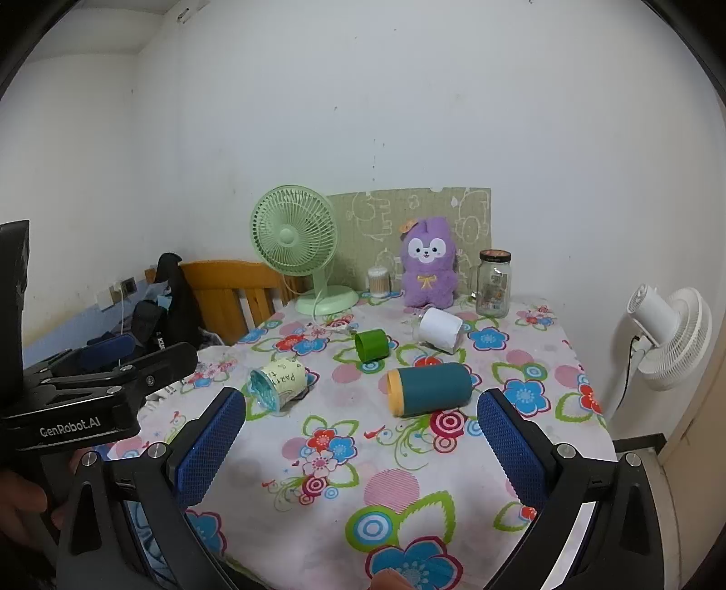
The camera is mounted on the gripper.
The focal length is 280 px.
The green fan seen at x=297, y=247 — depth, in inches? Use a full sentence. The distance between the lens and the green fan seen at x=297, y=247 is 23.2 inches.
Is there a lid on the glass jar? Yes, a dark one.
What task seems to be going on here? Picking up or arranging cups with a gripper.
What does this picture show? A gripper's two jaws reach over a table with a floral cloth, holding several cup-like containers, a fan, a plush toy and a jar against a white wall.
